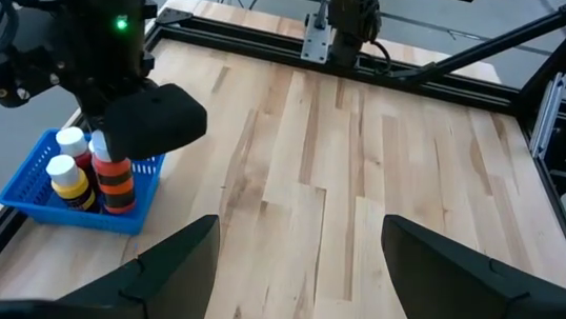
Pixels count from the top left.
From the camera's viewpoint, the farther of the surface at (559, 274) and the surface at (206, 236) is the surface at (559, 274).
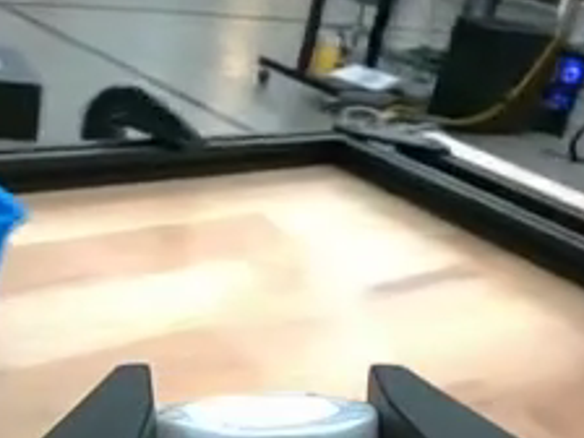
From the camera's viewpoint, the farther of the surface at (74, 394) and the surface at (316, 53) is the surface at (316, 53).
